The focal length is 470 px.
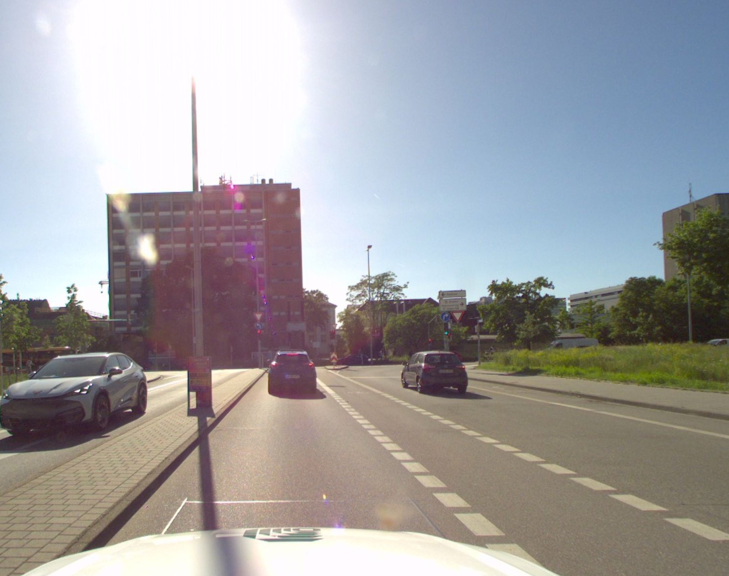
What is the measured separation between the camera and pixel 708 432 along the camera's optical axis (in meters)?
9.77

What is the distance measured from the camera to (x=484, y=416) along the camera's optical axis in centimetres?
1140

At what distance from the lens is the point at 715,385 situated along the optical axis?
16.2 m

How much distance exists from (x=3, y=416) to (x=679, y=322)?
305ft

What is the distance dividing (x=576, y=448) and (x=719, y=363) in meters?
13.6

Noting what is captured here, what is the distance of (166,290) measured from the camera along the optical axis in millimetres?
71097

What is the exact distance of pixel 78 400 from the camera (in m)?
8.13

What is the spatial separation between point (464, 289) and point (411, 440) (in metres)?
25.2

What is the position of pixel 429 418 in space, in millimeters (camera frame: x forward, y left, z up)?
(10852, -1383, -2934)

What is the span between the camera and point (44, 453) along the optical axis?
6.32m

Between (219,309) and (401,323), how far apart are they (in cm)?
2825

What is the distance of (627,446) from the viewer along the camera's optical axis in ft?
26.5

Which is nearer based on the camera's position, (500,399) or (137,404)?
(137,404)

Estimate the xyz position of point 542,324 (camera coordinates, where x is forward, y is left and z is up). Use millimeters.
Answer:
(65296, -21701, -4897)

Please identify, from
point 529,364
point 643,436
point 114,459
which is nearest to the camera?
point 114,459

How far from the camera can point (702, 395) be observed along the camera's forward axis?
14923 millimetres

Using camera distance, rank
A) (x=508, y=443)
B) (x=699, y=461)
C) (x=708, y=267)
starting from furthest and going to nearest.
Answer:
(x=708, y=267) → (x=508, y=443) → (x=699, y=461)

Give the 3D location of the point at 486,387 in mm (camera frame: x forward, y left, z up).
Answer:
(20006, -4726, -4046)

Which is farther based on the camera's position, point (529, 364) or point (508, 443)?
point (529, 364)

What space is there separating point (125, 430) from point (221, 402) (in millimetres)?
4504

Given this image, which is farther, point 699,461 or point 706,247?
point 706,247

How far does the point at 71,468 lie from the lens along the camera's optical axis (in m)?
4.90

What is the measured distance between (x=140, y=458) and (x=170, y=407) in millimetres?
7039
